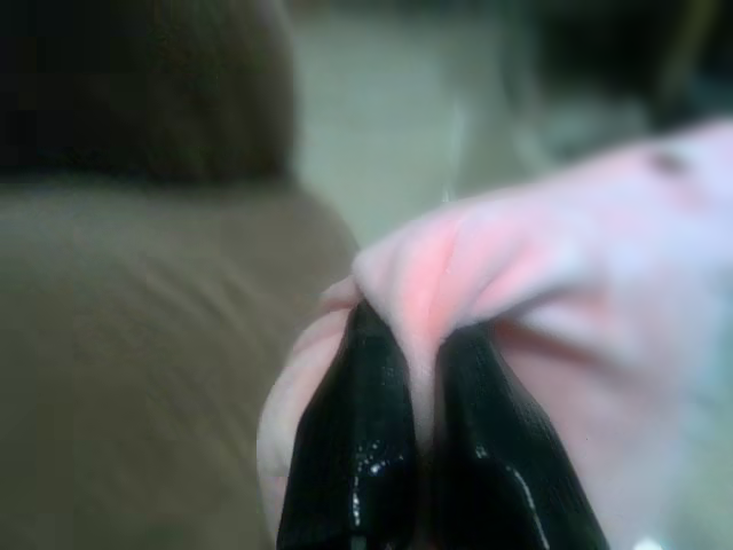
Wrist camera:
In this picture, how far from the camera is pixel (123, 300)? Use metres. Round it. 0.31
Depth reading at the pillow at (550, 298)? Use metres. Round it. 0.09
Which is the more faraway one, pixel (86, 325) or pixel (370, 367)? pixel (86, 325)
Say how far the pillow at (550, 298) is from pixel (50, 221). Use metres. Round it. 0.42
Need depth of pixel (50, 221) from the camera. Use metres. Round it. 0.38
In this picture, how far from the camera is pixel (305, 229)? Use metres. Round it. 0.40
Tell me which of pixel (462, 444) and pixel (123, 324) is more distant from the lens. pixel (123, 324)
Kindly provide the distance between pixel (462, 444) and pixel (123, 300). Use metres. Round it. 0.30
